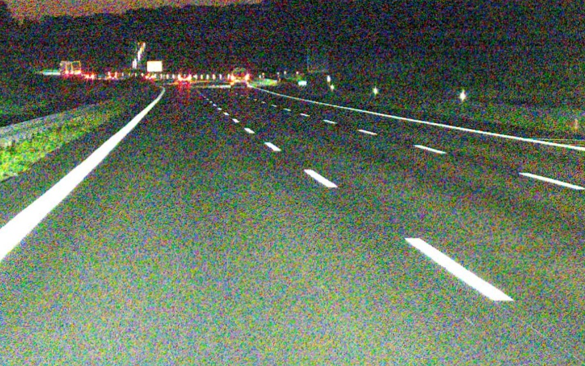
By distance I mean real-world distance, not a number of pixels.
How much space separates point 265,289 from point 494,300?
67.5 inches

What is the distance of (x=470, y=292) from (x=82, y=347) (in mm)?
4535

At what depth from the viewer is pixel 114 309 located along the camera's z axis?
1501 centimetres

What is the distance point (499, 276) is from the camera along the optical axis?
18.1 m

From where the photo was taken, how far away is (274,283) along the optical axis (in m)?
17.1

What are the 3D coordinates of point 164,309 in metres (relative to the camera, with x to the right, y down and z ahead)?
(-0.84, 0.83, 15.05)

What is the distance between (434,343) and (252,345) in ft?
3.68

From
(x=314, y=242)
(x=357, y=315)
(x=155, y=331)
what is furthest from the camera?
(x=314, y=242)

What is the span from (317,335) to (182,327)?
91 cm

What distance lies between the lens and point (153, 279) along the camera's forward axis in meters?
17.5

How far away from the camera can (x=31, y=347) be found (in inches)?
511

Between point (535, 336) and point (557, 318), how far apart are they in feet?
3.82

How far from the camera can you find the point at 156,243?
21123 mm

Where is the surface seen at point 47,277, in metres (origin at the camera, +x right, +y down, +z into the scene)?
(-1.87, 0.72, 17.42)

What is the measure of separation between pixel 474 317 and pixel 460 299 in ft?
3.36

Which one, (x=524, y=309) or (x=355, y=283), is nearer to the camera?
(x=524, y=309)

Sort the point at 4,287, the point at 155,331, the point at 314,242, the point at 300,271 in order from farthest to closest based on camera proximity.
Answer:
the point at 314,242
the point at 300,271
the point at 4,287
the point at 155,331

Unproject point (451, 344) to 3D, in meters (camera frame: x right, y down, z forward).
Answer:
(0.93, 0.93, 13.40)

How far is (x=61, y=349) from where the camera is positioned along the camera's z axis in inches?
511

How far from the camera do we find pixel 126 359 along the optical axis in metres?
12.4

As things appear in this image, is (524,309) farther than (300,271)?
No

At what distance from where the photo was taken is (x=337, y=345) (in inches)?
520
